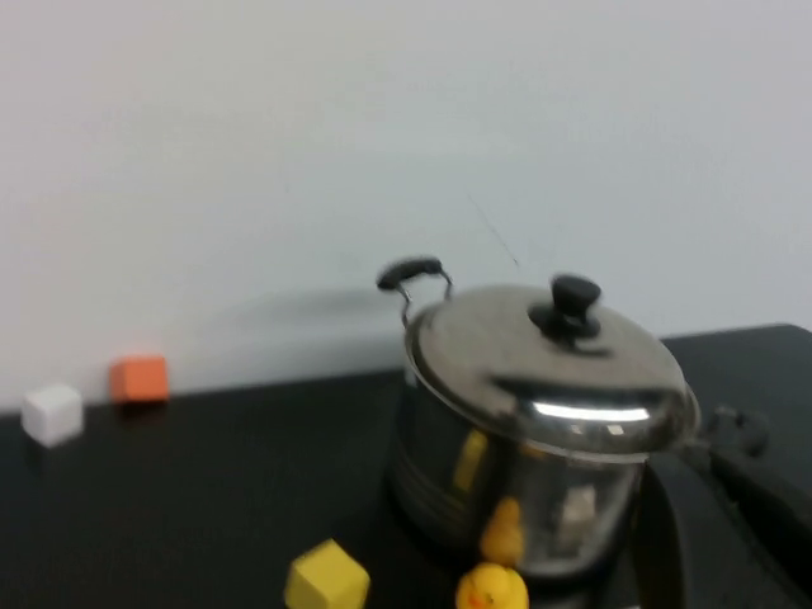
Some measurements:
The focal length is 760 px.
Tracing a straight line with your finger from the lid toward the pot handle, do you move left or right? left
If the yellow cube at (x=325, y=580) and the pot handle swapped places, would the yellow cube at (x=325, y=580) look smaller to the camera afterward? yes
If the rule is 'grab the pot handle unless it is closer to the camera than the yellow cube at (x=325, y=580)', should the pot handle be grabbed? yes
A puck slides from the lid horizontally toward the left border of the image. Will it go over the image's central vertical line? yes
